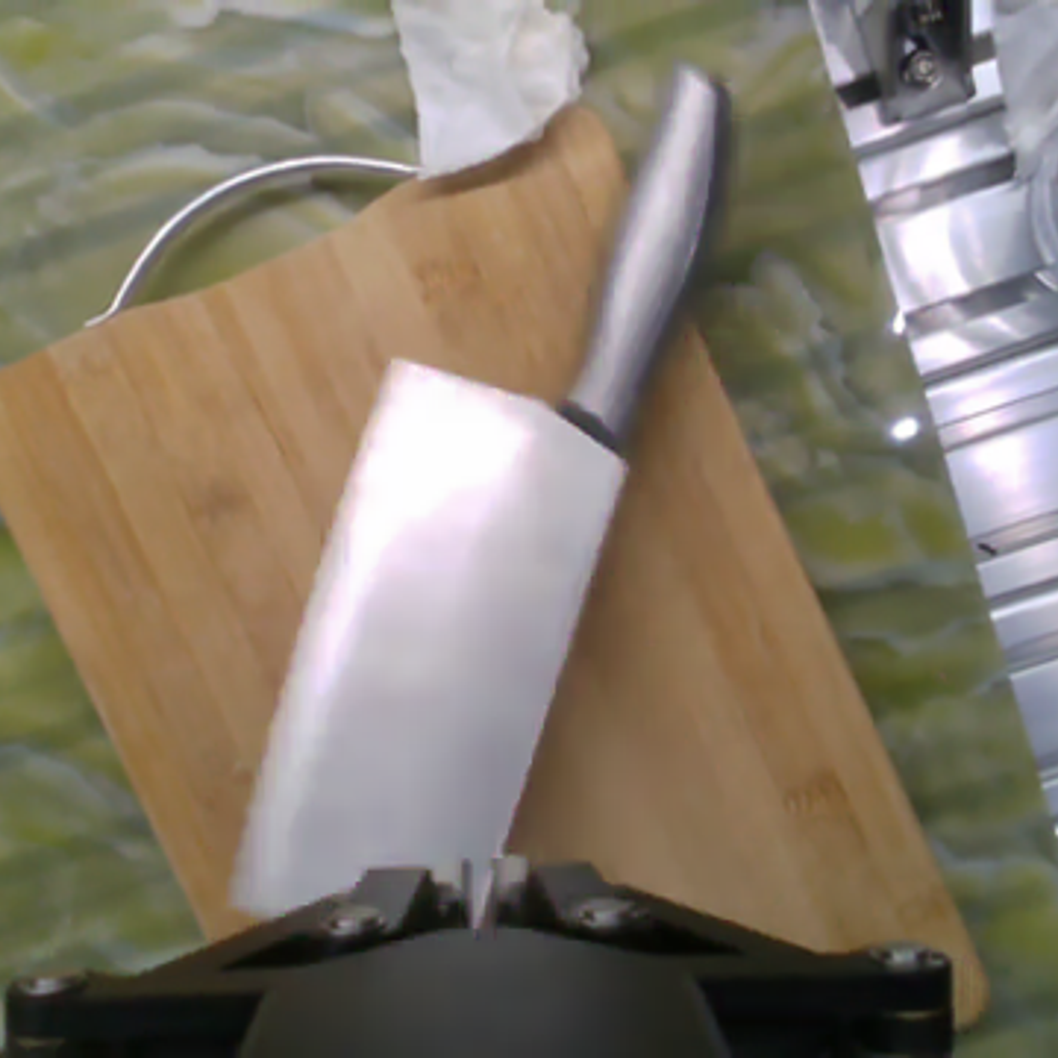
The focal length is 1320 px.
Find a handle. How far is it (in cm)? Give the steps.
Location: (677, 195)
Opposite edges: (615, 245), (696, 271)
Size in the image = √((696 - 615)² + (271 - 245)²) = 85 px
Real size ≈ 2.5 cm
Distance from the camera = focal length · real size / size in the image = 1320 · 2.5 / 85 = 38.8 cm
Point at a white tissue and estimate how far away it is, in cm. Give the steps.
Location: (492, 48)
Opposite edges: (415, 88), (585, 58)
Size in the image = √((585 - 415)² + (88 - 58)²) = 173 px
Real size ≈ 5.7 cm
Distance from the camera = focal length · real size / size in the image = 1320 · 5.7 / 173 = 43.5 cm
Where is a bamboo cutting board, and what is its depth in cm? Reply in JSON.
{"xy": [160, 436], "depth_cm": 44.1}
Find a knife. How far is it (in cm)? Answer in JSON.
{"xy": [486, 474], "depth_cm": 36.1}
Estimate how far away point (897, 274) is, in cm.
45.0
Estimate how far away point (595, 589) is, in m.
0.442
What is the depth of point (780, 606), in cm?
44.2
